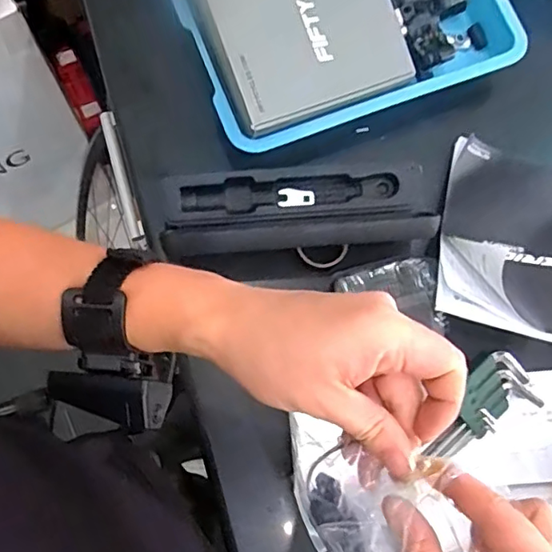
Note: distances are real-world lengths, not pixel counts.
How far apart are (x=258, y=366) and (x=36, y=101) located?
0.953 metres

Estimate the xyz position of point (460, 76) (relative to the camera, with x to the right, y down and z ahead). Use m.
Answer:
(0.185, -0.199, 0.593)

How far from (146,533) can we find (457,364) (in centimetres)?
21.8

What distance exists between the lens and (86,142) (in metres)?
1.206

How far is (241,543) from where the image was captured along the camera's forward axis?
0.493 meters

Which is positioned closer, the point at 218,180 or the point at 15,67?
the point at 218,180

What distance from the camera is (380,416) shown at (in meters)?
0.274

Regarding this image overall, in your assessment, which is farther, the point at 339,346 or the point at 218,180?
the point at 218,180

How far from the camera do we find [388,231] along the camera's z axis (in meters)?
0.512

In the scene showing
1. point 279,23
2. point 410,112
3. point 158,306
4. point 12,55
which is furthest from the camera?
point 12,55

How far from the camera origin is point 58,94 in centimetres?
105.3

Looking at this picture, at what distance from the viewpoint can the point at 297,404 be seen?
0.273 meters

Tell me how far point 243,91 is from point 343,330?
1.171ft

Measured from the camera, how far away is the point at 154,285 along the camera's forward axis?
0.292m

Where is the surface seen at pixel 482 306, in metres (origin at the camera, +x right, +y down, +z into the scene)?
(0.184, 0.029, 0.500)

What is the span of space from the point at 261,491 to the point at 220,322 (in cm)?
29.5

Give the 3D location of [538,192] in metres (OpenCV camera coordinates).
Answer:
(0.262, -0.081, 0.580)

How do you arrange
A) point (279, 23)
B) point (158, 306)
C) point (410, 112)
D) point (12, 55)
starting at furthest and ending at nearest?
point (12, 55) → point (410, 112) → point (279, 23) → point (158, 306)

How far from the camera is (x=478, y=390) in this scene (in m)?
0.492

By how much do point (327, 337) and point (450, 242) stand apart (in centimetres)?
31.7

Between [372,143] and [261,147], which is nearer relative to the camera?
[261,147]

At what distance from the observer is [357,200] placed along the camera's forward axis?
1.873ft

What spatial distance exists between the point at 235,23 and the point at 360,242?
0.800 ft
